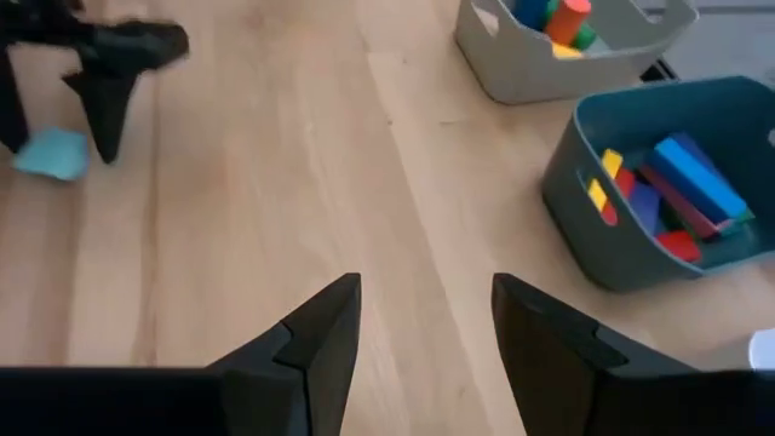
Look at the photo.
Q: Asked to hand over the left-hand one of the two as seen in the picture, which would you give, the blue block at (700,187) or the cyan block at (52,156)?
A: The cyan block.
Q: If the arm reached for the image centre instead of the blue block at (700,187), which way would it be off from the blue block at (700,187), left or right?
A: Left.
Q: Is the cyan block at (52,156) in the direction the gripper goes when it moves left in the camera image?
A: Yes.
